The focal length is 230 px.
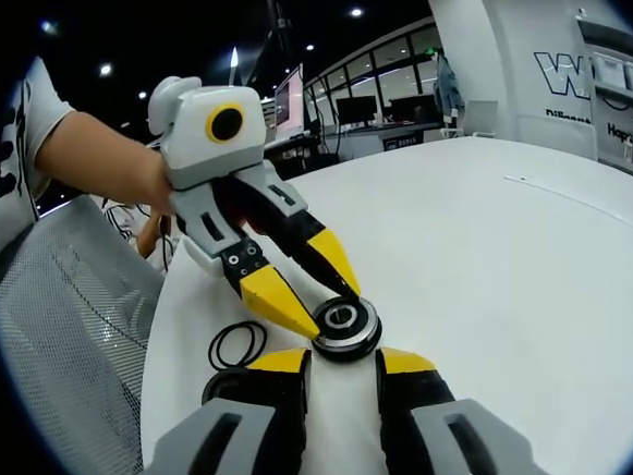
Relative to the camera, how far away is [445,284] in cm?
15.0

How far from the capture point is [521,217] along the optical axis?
192 millimetres

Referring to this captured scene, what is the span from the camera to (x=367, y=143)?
2.053m

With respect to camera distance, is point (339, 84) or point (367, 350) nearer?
point (367, 350)

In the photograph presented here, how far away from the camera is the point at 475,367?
3.42 inches

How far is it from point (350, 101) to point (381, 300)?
8.614ft

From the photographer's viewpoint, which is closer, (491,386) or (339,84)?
(491,386)

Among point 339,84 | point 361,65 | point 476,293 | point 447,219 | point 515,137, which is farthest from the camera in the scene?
point 339,84

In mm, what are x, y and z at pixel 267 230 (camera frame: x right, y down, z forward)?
(-36, -5, 167)

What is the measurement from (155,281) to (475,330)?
371mm

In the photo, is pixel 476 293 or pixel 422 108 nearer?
pixel 476 293

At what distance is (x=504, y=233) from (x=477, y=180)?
7.68 inches

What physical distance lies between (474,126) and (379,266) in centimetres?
227.6

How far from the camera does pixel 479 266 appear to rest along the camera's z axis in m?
0.153

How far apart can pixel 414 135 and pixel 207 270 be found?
7.502 ft

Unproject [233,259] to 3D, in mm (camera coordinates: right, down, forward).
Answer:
(-47, 12, 124)

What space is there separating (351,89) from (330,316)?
16.258 ft

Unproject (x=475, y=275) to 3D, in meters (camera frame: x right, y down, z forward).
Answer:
(0.123, 0.029, 0.147)

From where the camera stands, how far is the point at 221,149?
0.139 m

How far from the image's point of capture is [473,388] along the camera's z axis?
0.077m

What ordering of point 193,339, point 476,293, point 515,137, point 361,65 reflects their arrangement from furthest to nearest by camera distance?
point 361,65 → point 515,137 → point 193,339 → point 476,293

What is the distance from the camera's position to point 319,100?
14.494 feet

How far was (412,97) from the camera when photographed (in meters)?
2.392
